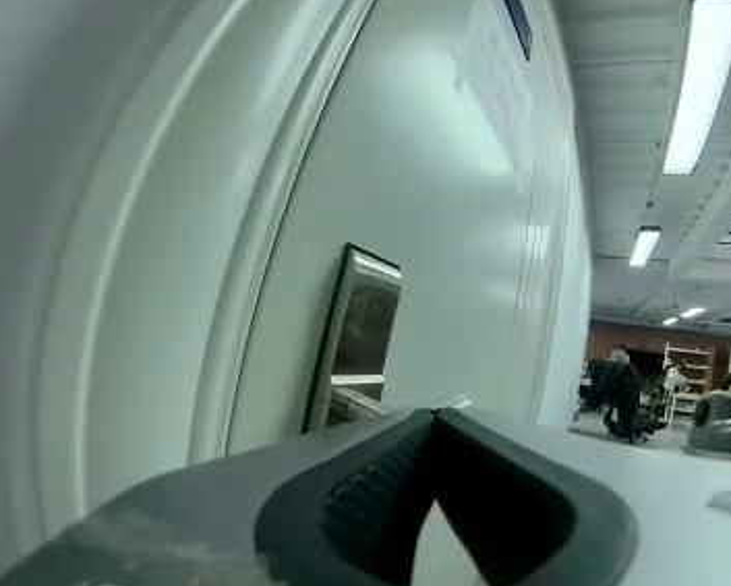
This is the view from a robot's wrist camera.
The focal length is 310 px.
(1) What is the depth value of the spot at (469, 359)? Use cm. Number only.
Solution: 46.1
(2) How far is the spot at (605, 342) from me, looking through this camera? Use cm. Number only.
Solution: 370.9
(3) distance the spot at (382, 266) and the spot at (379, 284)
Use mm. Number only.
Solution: 16
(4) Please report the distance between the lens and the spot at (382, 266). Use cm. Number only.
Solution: 26.6
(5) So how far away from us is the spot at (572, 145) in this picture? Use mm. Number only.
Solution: 1080
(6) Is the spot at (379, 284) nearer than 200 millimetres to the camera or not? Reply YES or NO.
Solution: NO
